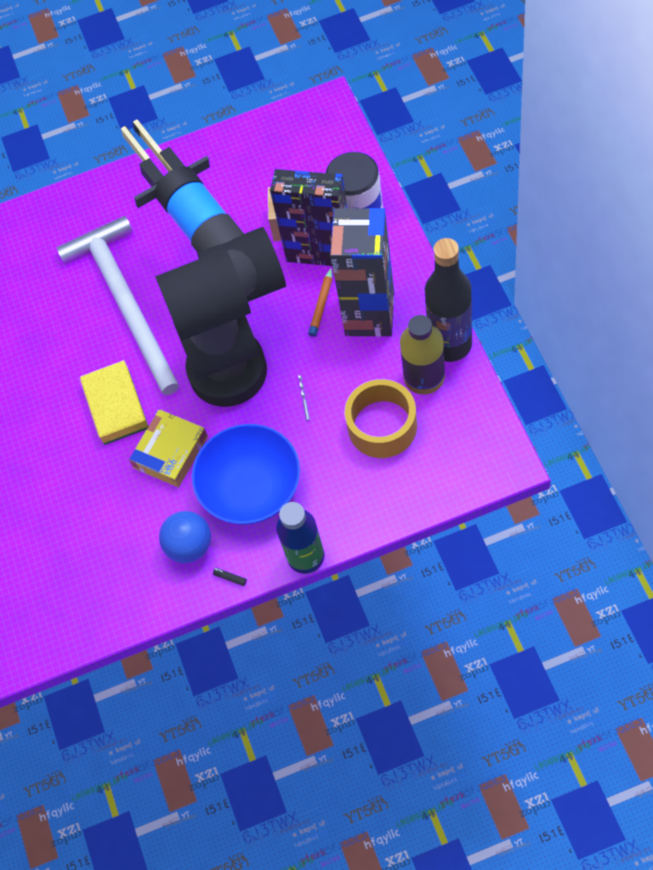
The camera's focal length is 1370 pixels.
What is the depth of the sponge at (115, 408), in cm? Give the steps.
Real span ≈ 10.4 cm
Endpoints: (102, 368), (125, 437)
Span in the image = √((125 − 102)² + (437 − 368)²) = 73 px
Distance = focal length × real span ÷ span in the image = 1370 × 10.4 ÷ 73 = 195.2 cm
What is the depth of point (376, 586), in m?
2.678
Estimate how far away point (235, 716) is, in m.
2.593
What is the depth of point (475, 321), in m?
2.916
